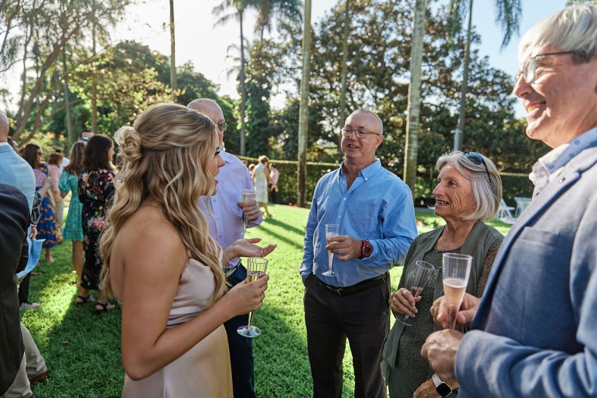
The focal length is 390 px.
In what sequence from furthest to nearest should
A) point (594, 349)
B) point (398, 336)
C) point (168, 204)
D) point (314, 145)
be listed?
point (314, 145)
point (398, 336)
point (168, 204)
point (594, 349)

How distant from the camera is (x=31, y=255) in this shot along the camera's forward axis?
349cm

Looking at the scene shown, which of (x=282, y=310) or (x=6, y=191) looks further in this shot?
(x=282, y=310)

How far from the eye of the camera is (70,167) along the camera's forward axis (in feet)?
21.7

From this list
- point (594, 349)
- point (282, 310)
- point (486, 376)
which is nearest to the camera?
point (594, 349)

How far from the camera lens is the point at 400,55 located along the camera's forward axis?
26875 millimetres

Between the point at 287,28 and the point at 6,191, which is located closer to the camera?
the point at 6,191

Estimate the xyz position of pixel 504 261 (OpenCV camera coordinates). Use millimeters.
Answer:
(641, 194, 1197)

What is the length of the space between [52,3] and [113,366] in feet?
43.4

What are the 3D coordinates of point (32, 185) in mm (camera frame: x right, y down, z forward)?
(-2411, -122, 3496)

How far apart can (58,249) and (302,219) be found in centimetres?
785

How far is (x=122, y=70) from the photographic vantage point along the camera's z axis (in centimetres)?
1630

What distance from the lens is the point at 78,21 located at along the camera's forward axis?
43.3 feet

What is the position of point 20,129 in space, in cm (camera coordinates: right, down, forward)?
(-990, -249, 1372)

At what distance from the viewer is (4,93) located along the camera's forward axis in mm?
19234

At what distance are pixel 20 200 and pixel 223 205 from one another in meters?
1.68

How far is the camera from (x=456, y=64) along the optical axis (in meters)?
27.3

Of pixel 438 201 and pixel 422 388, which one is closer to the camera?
pixel 422 388

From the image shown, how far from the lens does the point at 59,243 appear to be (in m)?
9.30

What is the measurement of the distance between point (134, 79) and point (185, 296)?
17334 millimetres

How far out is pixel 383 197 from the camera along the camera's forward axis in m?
3.29

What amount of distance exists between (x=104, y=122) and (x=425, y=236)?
33.4 metres

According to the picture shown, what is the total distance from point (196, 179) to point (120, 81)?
16971mm
